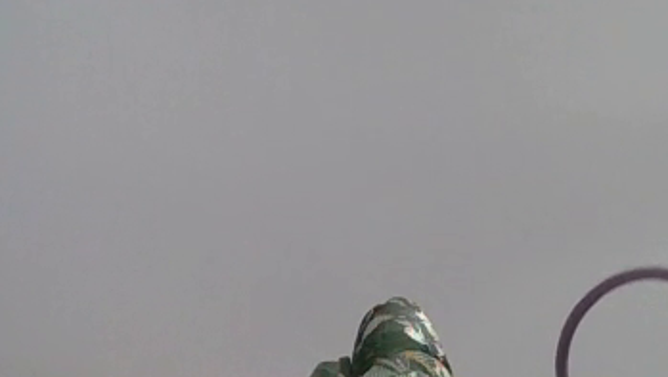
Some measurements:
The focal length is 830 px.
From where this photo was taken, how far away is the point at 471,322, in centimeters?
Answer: 81cm
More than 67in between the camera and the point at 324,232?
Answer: no
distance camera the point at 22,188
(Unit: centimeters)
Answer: 88cm
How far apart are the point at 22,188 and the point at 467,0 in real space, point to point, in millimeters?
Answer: 493mm
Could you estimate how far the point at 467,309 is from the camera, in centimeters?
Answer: 81cm
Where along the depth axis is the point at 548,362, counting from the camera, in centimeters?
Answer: 80cm
